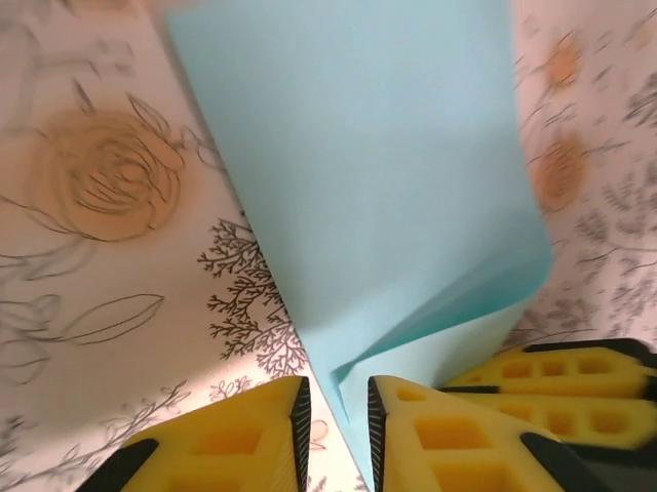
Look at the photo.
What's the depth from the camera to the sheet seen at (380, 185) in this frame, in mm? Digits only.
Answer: 112
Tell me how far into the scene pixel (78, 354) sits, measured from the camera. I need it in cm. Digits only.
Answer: 8.6
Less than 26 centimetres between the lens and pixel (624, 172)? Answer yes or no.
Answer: yes
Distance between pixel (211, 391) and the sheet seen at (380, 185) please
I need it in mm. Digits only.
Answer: 71
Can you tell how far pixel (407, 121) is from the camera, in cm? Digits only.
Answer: 11.1
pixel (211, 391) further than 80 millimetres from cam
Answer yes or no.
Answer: yes
